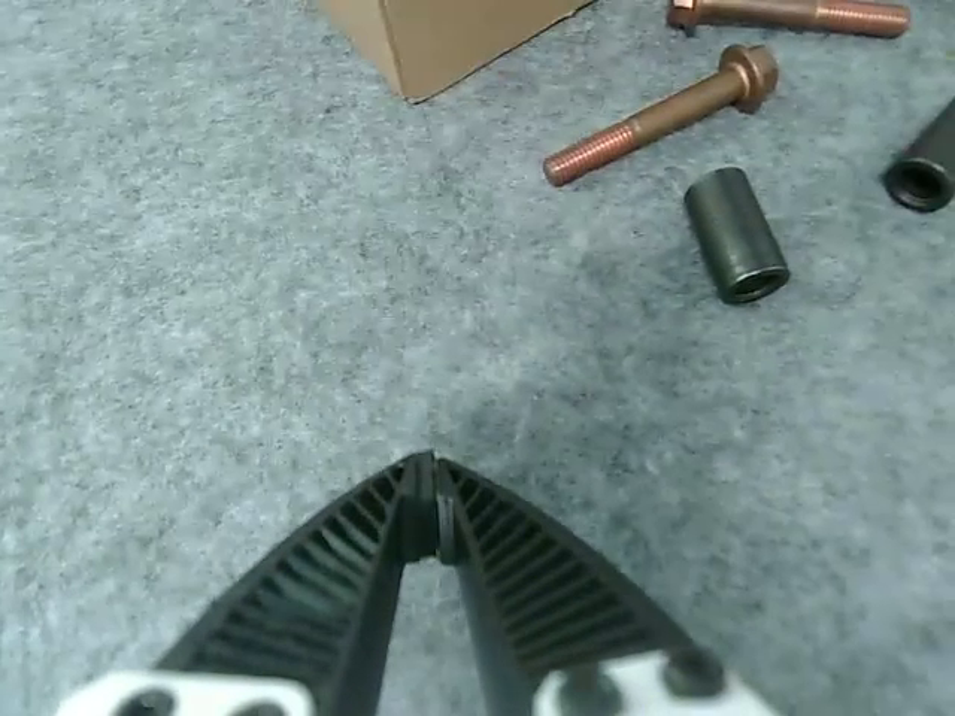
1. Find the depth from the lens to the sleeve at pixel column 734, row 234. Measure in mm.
180 mm
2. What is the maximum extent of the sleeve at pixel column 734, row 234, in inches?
1.5 in
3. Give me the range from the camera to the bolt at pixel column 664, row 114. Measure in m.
0.205 m
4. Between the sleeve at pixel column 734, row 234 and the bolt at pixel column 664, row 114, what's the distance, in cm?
5.0 cm
